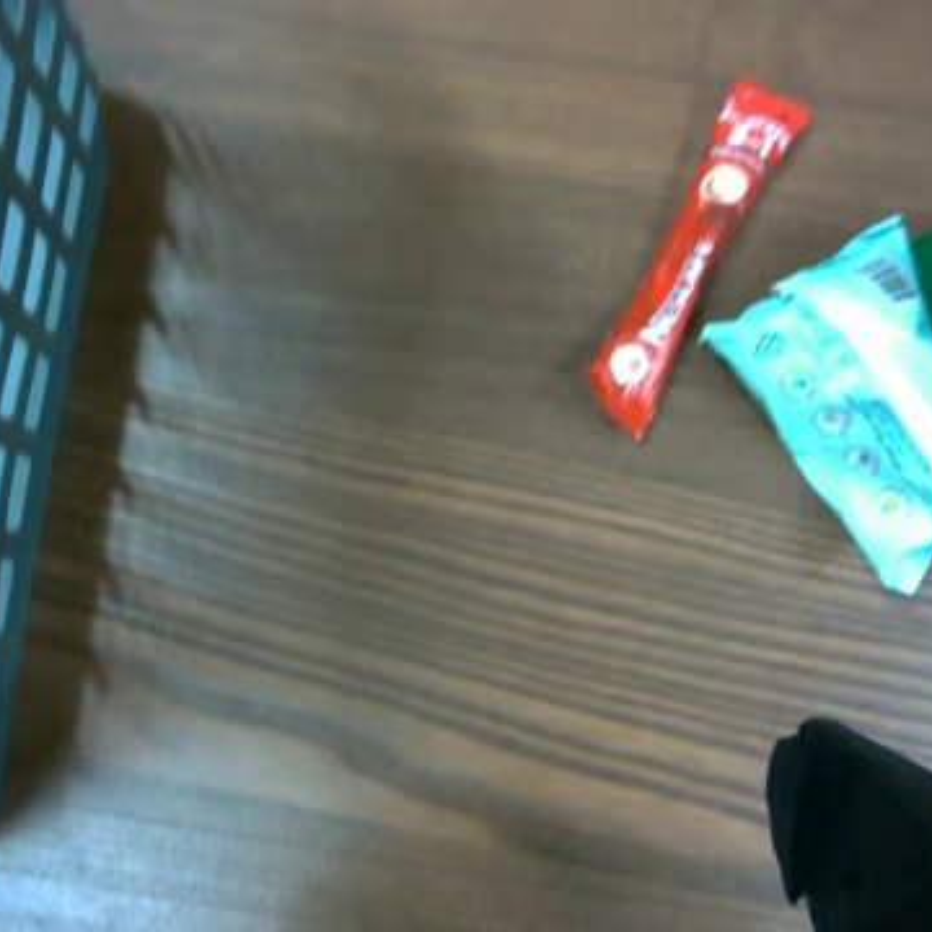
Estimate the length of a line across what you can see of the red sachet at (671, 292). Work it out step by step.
Actual span ≈ 15.0 cm
Endpoints: (609, 412), (775, 95)
Span in pixels = √((775 - 609)² + (412 - 95)²) = 358 px
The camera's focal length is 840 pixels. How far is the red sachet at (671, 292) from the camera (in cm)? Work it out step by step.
Depth = focal length × actual span / span in pixels = 840 × 15.0 / 358 = 35.2 cm
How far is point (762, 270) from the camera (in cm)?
34.1
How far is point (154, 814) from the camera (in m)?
0.326
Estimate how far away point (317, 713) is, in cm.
32.7
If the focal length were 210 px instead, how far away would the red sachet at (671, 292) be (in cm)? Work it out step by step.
Depth = focal length × actual span / span in pixels = 210 × 15.0 / 358 = 8.8 cm
